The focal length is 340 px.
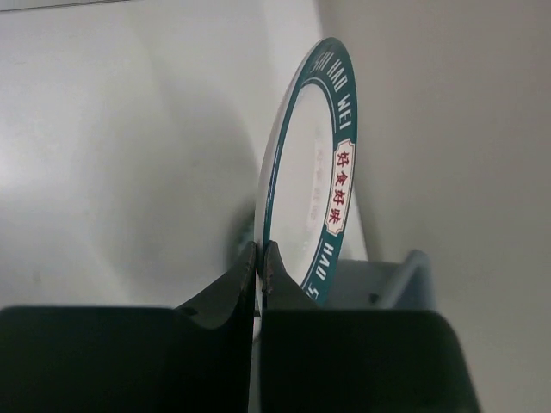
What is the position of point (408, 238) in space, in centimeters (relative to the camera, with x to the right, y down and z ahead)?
(23.6, 5.2, 59.9)

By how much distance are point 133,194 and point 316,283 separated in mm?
184

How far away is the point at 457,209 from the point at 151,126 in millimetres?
451

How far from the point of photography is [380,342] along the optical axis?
1.24 inches

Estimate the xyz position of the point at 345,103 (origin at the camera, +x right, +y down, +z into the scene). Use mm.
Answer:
(44, -67, 212)

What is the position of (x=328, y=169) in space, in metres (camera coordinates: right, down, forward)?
(0.035, -0.026, 0.226)

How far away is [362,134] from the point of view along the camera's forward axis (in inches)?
21.95

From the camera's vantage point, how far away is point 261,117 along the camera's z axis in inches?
16.32

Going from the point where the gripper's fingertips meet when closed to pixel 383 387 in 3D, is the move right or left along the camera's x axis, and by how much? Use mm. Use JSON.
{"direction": "right", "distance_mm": 16}

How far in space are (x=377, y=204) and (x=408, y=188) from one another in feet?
0.23

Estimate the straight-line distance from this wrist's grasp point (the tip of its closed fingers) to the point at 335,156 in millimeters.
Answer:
103

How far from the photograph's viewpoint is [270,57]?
419 mm

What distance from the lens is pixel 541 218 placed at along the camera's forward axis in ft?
1.47

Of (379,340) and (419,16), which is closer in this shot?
(379,340)

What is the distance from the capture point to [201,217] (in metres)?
0.36

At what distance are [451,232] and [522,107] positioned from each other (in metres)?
0.21

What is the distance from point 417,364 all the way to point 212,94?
14.39 inches

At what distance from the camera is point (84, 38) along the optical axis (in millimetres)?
266

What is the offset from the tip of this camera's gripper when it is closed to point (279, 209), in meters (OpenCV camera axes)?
(0.008, -0.017, 0.047)

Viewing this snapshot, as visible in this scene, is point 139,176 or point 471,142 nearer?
point 139,176

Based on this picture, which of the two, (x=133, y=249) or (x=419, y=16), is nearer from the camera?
(x=133, y=249)

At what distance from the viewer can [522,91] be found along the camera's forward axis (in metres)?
0.40

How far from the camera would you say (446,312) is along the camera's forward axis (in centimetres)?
62.3

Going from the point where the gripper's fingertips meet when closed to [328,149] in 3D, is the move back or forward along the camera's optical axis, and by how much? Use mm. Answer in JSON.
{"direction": "forward", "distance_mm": 71}

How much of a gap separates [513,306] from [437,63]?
1.298 ft

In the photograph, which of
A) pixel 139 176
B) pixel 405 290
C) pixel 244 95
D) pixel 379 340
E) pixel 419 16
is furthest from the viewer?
pixel 405 290

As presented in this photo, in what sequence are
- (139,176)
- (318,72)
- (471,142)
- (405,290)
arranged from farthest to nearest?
(405,290) > (471,142) > (139,176) > (318,72)
